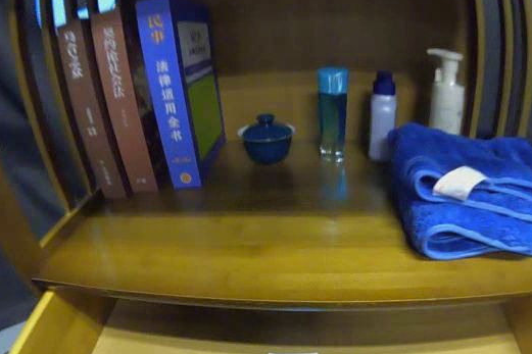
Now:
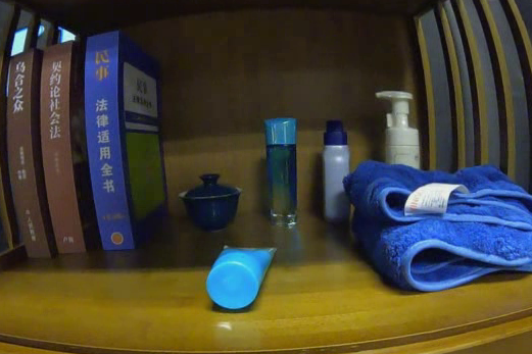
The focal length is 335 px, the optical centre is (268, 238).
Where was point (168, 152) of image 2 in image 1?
[224, 87]
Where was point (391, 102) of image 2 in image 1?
[441, 59]
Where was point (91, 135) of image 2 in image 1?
[155, 93]
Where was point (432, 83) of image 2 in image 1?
[484, 40]
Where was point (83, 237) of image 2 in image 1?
[154, 177]
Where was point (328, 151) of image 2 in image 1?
[376, 100]
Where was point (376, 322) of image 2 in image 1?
[395, 285]
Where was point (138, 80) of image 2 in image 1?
[191, 31]
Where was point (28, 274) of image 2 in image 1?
[110, 220]
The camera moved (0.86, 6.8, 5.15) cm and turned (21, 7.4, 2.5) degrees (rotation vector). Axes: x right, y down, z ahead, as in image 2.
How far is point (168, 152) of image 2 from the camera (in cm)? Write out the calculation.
Match in image 1: (224, 87)
Lens distortion: too large to triangulate
Estimated depth ≈ 46.7 cm
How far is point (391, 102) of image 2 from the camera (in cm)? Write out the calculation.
Match in image 1: (441, 59)
Lens distortion: too large to triangulate
Estimated depth ≈ 37.5 cm
